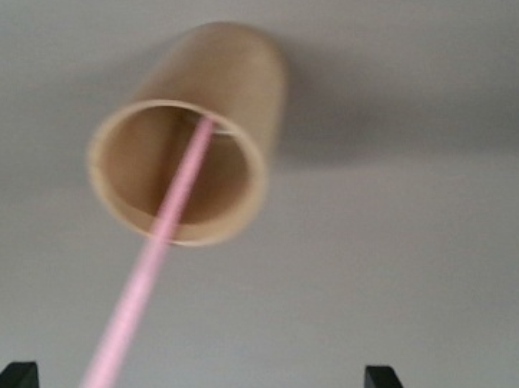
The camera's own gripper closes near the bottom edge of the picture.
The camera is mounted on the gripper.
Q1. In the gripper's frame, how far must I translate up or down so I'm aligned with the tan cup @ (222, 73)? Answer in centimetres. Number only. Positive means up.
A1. 9.9

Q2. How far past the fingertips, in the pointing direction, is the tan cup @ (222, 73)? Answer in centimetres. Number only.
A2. 15.1

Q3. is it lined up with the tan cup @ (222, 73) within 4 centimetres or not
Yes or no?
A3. No.

